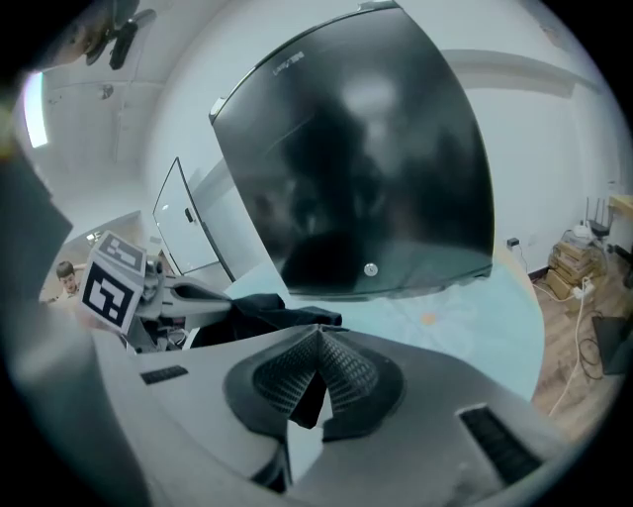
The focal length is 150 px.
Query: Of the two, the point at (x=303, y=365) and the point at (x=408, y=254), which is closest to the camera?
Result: The point at (x=303, y=365)
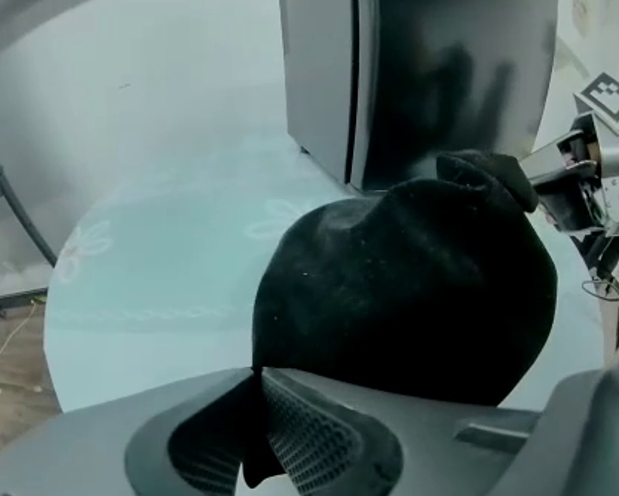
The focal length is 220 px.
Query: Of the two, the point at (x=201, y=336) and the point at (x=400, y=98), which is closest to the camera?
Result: The point at (x=201, y=336)
